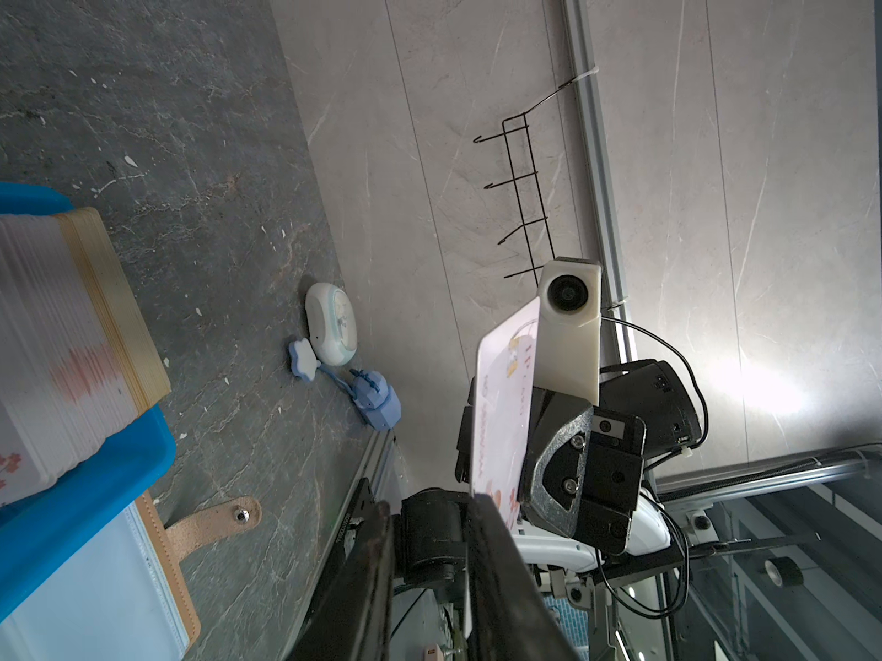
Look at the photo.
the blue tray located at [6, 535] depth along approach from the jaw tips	29 mm
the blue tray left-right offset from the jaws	left by 164 mm
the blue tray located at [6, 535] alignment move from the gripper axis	left by 164 mm, down by 47 mm
